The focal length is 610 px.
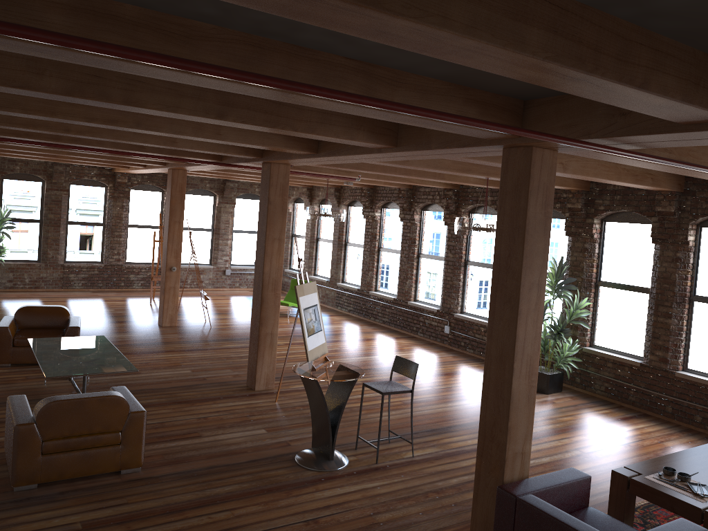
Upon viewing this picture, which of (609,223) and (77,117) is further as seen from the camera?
(609,223)

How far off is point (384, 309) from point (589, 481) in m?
9.22

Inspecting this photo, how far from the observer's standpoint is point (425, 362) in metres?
10.7

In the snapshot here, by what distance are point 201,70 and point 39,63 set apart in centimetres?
212

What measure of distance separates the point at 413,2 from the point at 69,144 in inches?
297

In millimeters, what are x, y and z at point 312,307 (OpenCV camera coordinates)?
(-524, 894, 7807)

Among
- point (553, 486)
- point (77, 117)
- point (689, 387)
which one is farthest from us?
point (689, 387)

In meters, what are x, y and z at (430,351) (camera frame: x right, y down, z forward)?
(1.45, 2.16, 11.59)

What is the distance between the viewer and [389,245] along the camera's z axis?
46.5ft

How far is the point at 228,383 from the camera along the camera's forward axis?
853 centimetres

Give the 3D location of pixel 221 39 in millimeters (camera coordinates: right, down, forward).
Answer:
(-678, -1011, 3137)

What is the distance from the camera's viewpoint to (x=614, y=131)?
12.4 feet

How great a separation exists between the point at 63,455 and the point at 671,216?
7.74 meters

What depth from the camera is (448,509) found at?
5306 millimetres

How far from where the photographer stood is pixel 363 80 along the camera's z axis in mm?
3625

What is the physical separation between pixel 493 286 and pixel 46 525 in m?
3.80

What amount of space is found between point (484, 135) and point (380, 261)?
10.1m

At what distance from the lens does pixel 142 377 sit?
8.47 metres

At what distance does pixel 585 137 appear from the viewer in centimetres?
394

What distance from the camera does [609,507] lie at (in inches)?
199

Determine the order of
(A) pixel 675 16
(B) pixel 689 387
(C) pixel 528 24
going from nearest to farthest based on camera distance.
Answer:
(C) pixel 528 24 < (A) pixel 675 16 < (B) pixel 689 387

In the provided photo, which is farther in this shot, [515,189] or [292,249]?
[292,249]

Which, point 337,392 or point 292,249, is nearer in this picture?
point 337,392
